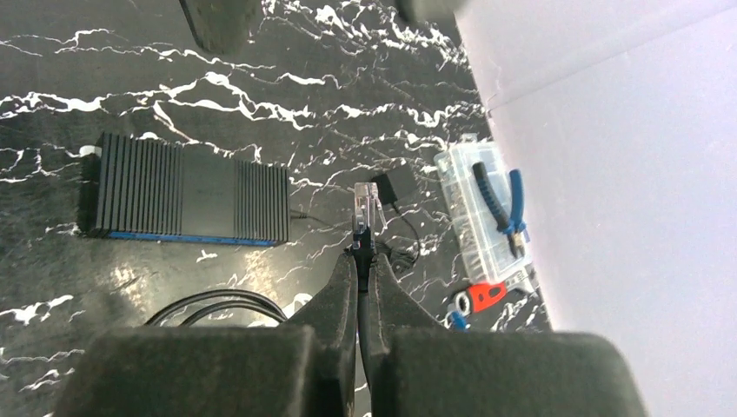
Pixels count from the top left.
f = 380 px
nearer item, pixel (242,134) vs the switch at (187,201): the switch at (187,201)
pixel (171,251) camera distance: 27.8 centimetres
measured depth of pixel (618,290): 62.3 centimetres
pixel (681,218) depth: 54.9 centimetres
